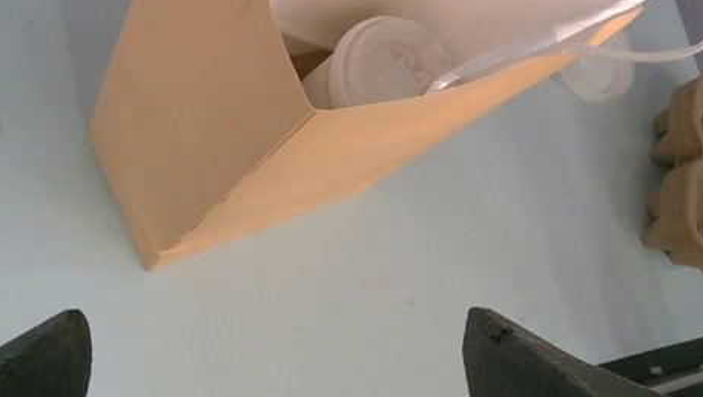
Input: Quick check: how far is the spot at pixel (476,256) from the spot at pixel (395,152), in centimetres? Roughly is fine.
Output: Best guess: 24 centimeters.
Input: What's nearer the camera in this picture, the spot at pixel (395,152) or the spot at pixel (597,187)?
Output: The spot at pixel (395,152) is the nearer one.
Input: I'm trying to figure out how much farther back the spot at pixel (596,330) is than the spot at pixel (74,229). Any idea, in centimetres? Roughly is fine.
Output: The spot at pixel (596,330) is farther by 22 centimeters.
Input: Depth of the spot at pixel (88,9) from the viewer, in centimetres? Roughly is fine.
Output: I'd say 49 centimeters.
